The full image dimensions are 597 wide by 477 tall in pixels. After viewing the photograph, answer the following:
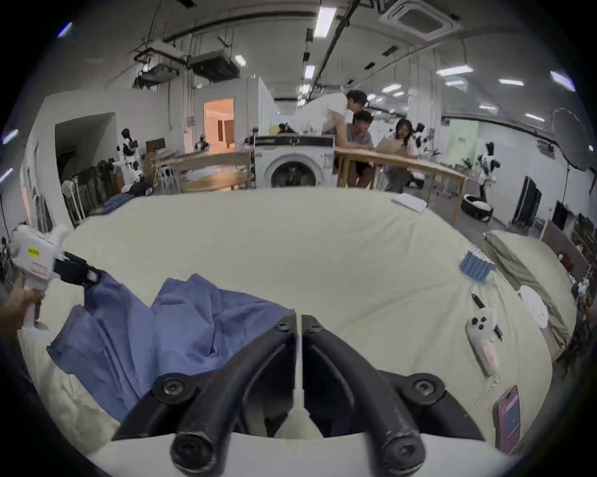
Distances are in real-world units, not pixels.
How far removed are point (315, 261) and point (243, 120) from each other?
621.2 centimetres

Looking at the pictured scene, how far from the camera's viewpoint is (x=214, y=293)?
26.3 centimetres

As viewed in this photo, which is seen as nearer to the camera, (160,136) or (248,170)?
(248,170)

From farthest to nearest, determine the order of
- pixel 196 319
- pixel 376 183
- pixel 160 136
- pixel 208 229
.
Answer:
pixel 160 136 → pixel 376 183 → pixel 208 229 → pixel 196 319

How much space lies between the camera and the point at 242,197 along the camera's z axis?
0.716 meters

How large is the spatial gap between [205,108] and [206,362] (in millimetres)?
7106

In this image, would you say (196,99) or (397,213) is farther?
(196,99)

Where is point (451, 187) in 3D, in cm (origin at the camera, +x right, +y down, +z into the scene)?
(368.4, -123.5, 309.2)

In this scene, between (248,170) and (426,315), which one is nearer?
(426,315)

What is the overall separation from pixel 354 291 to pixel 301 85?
894.9 centimetres

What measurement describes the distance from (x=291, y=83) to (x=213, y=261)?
8.894m

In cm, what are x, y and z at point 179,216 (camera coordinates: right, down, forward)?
(-44.1, -8.2, 55.6)

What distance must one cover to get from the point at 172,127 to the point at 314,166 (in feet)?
19.146

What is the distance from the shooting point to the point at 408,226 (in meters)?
0.520

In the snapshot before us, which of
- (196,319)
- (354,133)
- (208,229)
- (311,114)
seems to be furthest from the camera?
(354,133)

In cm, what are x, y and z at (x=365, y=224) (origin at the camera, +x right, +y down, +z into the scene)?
(20.5, -4.2, 51.8)

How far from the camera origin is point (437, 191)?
334.9cm

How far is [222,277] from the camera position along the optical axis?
0.314 metres

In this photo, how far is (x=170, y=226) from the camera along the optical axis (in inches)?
19.25

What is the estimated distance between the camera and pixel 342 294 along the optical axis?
29.2cm

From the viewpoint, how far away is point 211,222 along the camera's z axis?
0.514 meters

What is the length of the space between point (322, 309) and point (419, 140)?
13.865 feet

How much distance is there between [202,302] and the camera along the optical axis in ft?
0.809
